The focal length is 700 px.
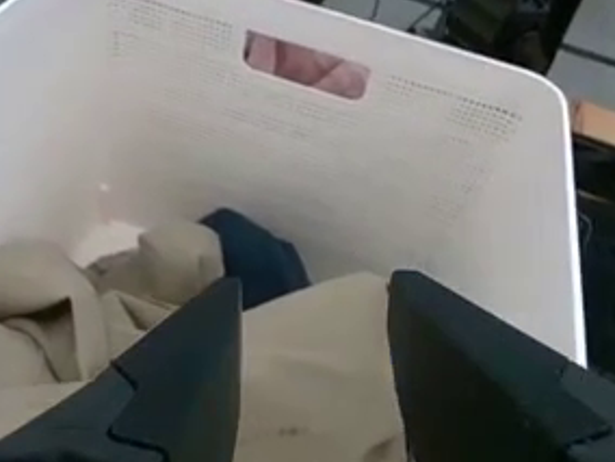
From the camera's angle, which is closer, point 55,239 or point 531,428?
point 531,428

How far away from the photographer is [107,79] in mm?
468

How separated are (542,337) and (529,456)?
0.237 m

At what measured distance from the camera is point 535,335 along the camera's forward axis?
29.7 centimetres

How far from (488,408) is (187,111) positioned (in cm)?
42.8

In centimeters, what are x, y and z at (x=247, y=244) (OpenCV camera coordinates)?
(-4.0, 0.8, 45.7)

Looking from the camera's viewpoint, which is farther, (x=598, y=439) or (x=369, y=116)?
(x=369, y=116)

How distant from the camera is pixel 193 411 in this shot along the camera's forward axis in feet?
0.224

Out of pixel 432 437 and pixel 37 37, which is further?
pixel 37 37

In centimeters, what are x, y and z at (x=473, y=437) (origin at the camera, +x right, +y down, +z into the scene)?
(1.8, 2.2, 7.8)

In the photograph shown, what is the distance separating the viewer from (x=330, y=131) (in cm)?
46.4

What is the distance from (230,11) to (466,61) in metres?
0.145

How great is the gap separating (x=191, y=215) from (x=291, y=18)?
0.176m

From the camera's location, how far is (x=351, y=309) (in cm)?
36.8

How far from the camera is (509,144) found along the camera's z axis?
16.80 inches

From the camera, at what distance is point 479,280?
1.300 feet

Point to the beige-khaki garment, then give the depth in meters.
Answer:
(306, 404), 0.329 meters

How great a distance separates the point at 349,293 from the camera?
373mm
